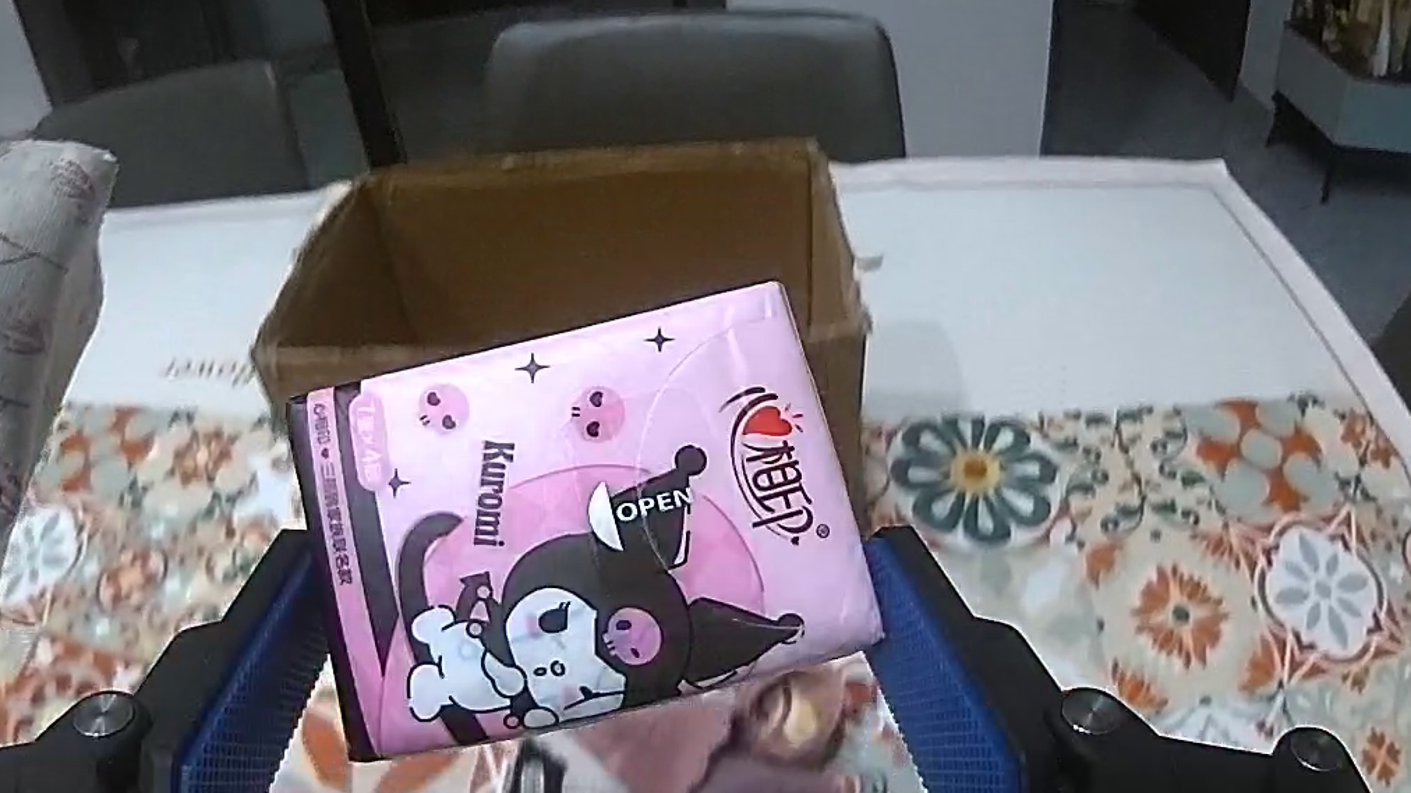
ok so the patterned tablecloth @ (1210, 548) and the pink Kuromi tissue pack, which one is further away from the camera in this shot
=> the patterned tablecloth
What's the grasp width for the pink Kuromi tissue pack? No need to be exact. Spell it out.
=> seven centimetres
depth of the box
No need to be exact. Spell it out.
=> forty-four centimetres
